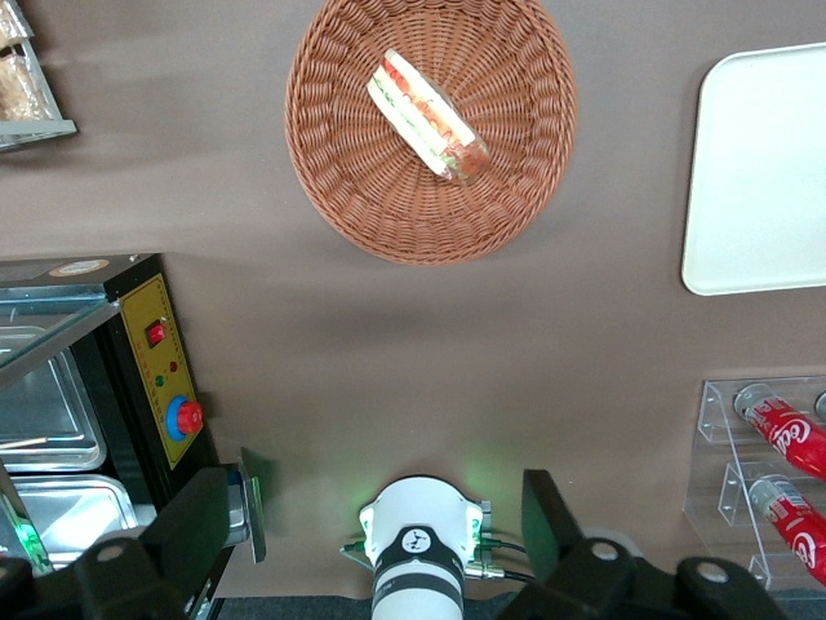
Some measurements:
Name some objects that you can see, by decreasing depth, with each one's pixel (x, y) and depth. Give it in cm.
clear acrylic bottle rack: [729, 455], 71.0 cm
metal tray: [70, 513], 65.6 cm
red soda bottle: [776, 499], 59.8 cm
metal tray: [52, 402], 59.4 cm
black toaster oven: [102, 421], 58.0 cm
white rectangular tray: [756, 217], 57.8 cm
red soda bottle: [790, 432], 57.5 cm
gray display rack: [30, 134], 53.3 cm
brown wicker basket: [506, 66], 51.3 cm
plastic-wrapped bread: [422, 115], 45.5 cm

